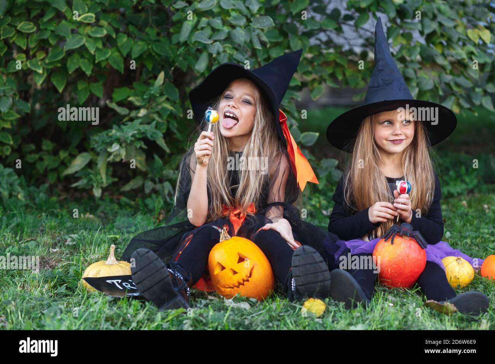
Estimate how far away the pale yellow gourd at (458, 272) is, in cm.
293.4
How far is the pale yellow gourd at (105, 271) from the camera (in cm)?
287.7
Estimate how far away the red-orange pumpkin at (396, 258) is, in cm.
275.2
